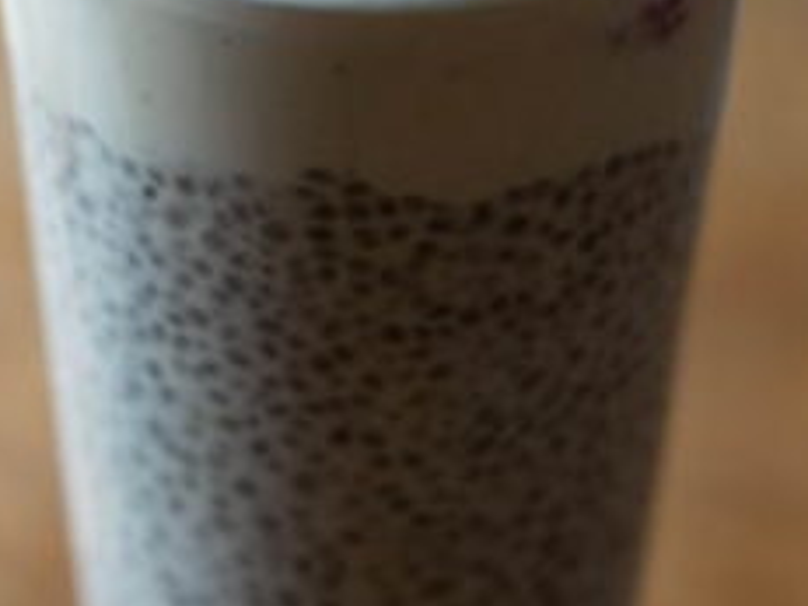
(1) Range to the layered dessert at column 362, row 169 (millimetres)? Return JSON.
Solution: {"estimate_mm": 442}
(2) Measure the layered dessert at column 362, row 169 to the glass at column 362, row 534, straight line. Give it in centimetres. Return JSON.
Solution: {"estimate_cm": 5}
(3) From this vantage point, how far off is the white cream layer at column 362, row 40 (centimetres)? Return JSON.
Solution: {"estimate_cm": 43}
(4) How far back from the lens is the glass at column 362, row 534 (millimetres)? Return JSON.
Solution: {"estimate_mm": 477}
